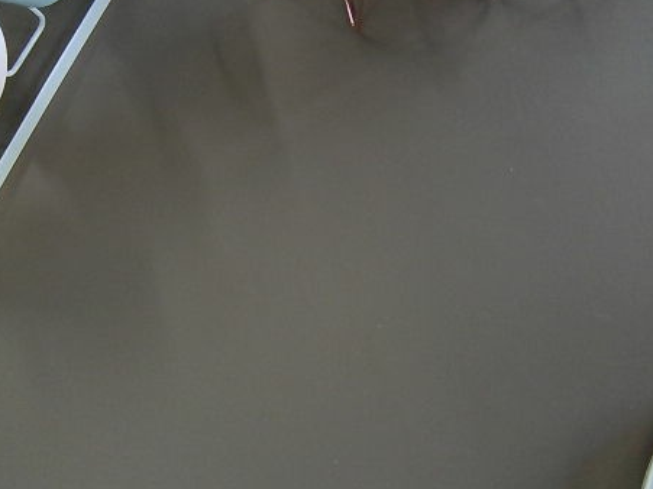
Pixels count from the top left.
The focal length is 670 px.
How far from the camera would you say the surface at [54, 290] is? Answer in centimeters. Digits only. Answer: 41.0
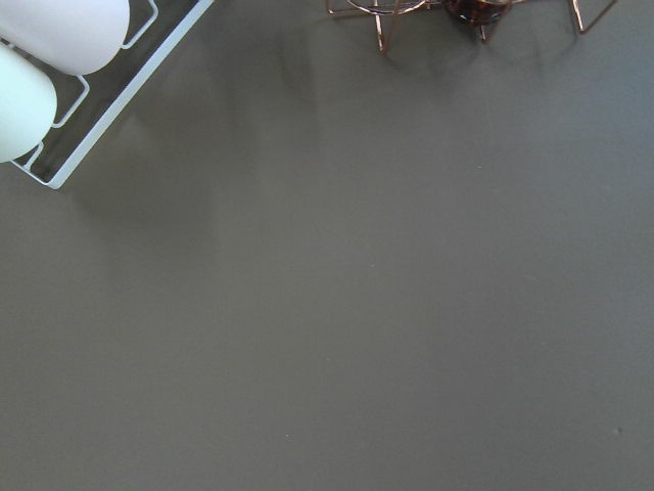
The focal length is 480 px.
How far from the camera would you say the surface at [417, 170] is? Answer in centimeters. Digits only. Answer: 40.0
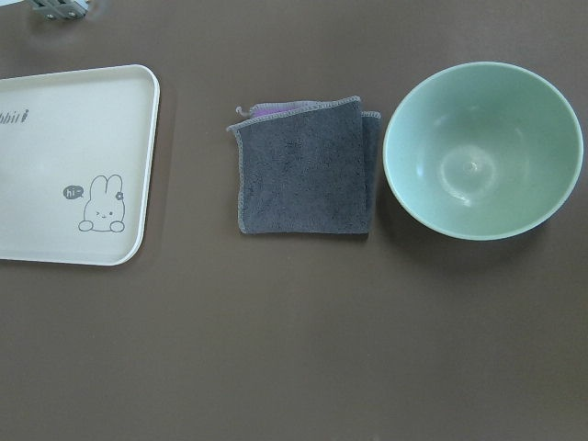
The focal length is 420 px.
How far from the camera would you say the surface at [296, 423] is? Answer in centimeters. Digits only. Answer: 36.6
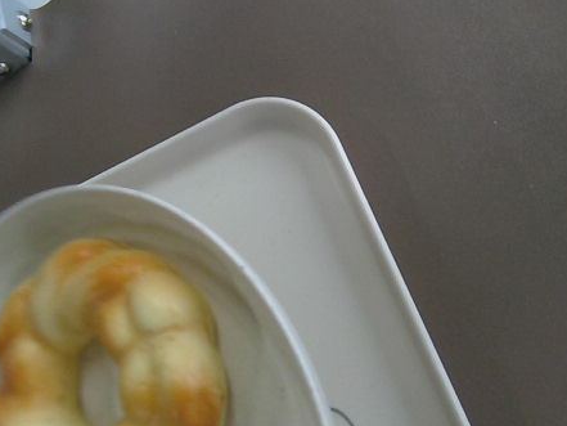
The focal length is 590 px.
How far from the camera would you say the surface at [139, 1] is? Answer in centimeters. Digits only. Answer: 28.3
